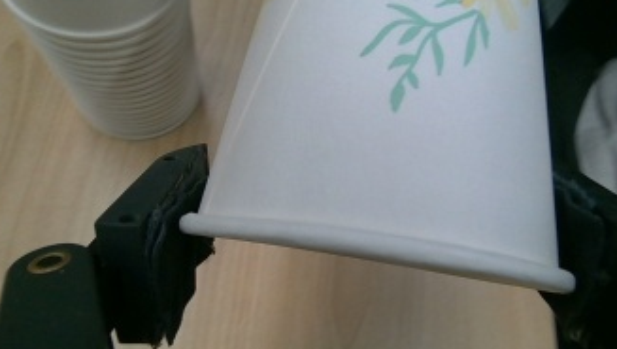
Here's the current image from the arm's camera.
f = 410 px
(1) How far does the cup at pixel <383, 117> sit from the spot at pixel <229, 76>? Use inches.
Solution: approximately 8.5 inches
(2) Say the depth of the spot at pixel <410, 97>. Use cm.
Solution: approximately 7.0 centimeters
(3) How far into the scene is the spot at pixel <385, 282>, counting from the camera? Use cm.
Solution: approximately 23.7 centimeters
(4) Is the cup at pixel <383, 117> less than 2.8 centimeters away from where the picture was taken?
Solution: no
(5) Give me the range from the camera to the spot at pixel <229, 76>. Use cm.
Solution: approximately 26.8 centimeters
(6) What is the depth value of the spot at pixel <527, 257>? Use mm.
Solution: approximately 67 millimeters
